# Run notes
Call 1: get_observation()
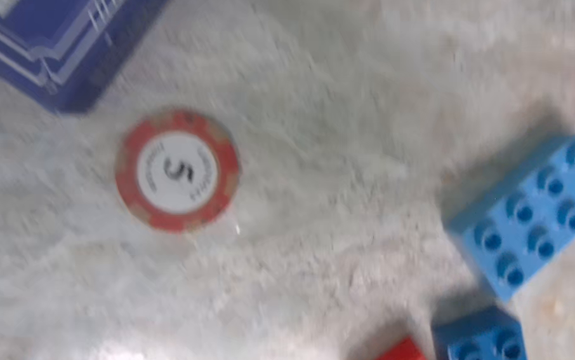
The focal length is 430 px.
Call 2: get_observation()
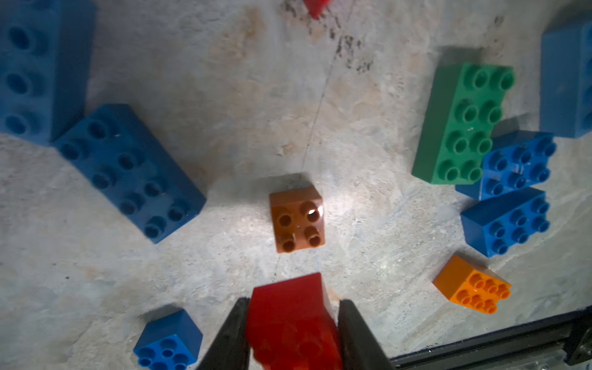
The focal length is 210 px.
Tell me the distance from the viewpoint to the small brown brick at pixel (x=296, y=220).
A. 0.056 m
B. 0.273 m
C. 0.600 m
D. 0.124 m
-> D
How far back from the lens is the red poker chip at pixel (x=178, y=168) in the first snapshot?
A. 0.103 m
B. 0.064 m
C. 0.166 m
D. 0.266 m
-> C
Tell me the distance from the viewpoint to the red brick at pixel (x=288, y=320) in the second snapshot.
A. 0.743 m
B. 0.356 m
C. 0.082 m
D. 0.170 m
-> C
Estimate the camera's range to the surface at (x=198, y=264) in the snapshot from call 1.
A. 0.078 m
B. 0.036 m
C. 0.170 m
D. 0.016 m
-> C
